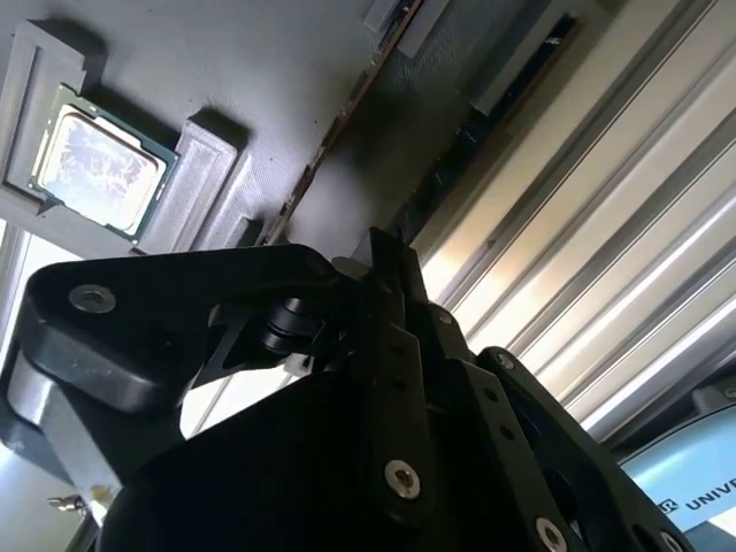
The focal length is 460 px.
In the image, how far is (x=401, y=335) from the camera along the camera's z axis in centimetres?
9.8

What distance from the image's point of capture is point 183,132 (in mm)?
138

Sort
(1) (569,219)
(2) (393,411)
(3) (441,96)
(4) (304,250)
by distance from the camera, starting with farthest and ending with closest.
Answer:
(1) (569,219) > (3) (441,96) > (4) (304,250) > (2) (393,411)

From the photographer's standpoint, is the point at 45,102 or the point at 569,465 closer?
the point at 569,465

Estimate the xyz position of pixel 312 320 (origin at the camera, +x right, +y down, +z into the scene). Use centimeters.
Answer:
(-1.3, 1.1, 11.1)

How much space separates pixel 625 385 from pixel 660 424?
0.032 m

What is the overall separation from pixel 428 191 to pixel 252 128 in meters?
0.061

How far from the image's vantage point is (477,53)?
0.132 m

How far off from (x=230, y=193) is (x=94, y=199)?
0.042m

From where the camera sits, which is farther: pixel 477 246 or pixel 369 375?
pixel 477 246

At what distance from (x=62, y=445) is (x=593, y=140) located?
166mm

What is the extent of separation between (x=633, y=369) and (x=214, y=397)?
192 millimetres

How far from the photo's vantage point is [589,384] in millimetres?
207

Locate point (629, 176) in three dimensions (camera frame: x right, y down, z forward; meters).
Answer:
(0.093, -0.035, 0.160)

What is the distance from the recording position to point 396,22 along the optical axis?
126mm

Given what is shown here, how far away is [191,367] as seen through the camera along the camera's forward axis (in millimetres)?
74

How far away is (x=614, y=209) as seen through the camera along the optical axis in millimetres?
166

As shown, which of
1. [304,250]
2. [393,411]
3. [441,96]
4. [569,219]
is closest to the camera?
[393,411]

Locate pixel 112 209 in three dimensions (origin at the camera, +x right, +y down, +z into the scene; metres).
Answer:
(-0.083, -0.021, 0.146)

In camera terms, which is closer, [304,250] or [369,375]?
[369,375]

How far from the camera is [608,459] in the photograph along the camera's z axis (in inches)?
3.61

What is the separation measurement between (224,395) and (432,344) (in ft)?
0.445

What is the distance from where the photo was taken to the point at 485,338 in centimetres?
19.5
